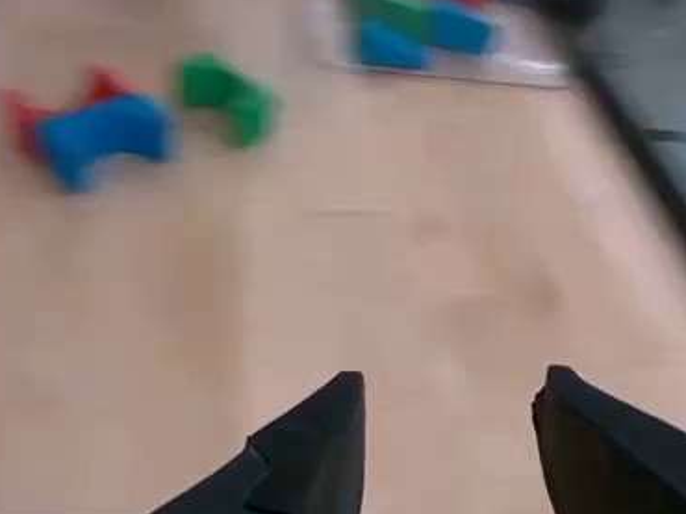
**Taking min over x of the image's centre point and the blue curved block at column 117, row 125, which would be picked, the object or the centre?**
the object

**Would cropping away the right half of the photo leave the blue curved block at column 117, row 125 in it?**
yes

